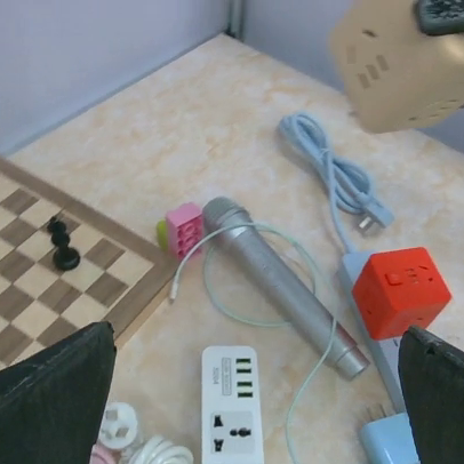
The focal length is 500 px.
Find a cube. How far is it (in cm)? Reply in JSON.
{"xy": [399, 292], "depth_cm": 42.5}
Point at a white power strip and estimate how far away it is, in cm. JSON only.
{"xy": [231, 452], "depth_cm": 38.8}
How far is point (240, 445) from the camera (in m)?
0.391
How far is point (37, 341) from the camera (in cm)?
43.3
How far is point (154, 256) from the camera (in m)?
0.499
